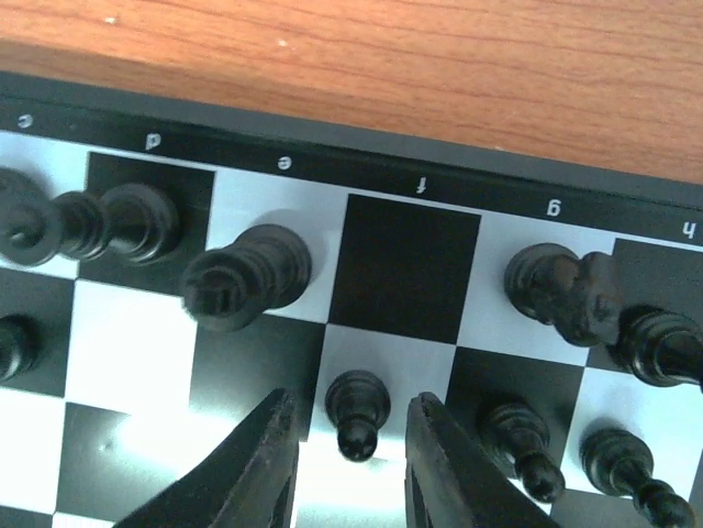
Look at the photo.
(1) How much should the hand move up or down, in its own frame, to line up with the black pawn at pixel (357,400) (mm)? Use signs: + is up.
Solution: 2
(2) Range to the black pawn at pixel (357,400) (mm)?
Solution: 95
